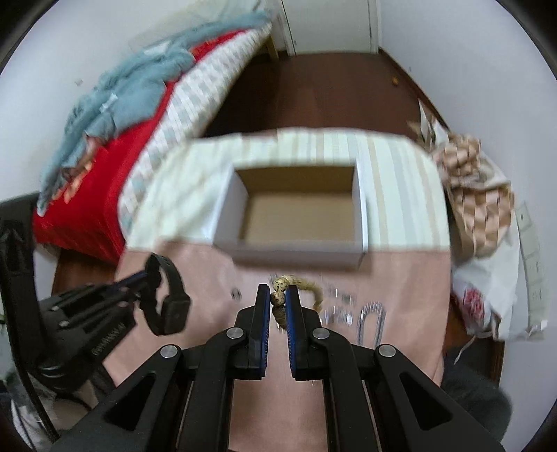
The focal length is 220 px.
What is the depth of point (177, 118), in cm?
51.4
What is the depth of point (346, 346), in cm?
6.8
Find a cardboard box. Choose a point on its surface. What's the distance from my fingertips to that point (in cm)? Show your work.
Where the fingertips would meet: pixel (278, 295), depth ~ 12.9 cm
Cardboard box: pixel (279, 215), depth ~ 32.0 cm
Ahead = object depth - fingertip depth = 32.0 - 12.9 = 19.1 cm
Right of the fingertips ~ 0.2 cm
Down from the fingertips ~ -6.7 cm
Total distance = sqrt(ahead**2 + right**2 + down**2) = sqrt(19.1**2 + 0.2**2 + (-6.7)**2) = 20.2 cm
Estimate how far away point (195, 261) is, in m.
0.320
